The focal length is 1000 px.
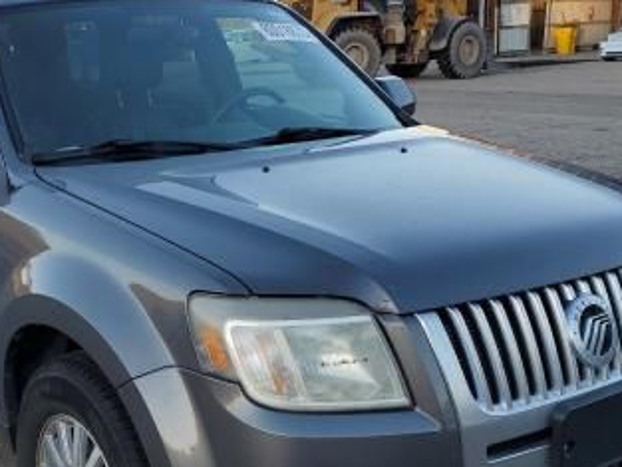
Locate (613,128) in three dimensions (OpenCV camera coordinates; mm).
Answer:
(4238, -1463, 14977)

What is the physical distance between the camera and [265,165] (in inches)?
126

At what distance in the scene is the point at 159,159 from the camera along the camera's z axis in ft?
10.7

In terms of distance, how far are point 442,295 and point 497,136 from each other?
1237cm

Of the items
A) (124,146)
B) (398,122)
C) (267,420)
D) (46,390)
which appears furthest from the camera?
(398,122)

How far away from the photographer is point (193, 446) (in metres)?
2.32

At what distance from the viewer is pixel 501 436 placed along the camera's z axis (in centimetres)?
238

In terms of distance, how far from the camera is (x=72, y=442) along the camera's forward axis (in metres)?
2.83

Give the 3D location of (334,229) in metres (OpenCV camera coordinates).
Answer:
(0.06, -0.01, 2.58)

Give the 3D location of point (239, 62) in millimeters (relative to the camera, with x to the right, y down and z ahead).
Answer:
(-282, -664, 3972)

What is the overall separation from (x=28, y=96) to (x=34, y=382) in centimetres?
103

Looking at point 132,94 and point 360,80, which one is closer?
point 132,94

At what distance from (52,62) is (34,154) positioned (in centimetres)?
46

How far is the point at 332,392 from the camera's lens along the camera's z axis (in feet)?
7.61

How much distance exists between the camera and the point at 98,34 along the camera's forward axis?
3.66 metres

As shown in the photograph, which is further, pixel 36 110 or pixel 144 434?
pixel 36 110

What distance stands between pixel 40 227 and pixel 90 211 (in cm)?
20

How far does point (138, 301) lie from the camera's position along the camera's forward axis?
249cm

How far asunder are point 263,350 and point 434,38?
25.9m

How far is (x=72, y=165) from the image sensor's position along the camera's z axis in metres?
3.16

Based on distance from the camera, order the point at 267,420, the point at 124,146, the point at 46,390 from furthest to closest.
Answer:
the point at 124,146
the point at 46,390
the point at 267,420

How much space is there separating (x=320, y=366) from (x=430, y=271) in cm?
35

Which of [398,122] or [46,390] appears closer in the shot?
[46,390]
